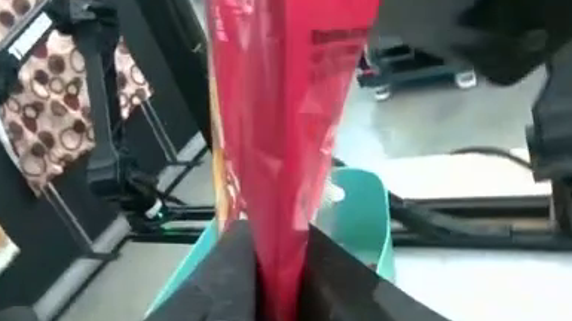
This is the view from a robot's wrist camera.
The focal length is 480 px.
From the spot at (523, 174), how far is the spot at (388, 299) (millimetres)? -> Roughly 608 millimetres.
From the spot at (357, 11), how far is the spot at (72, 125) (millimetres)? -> Roughly 2501 millimetres.
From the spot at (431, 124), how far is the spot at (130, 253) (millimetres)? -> Roughly 1571 millimetres.
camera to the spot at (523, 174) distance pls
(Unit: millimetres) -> The camera is 618 millimetres from the spot at (523, 174).
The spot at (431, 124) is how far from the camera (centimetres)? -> About 233.6 centimetres from the camera.
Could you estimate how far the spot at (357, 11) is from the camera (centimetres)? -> Its depth is about 7.7 centimetres.
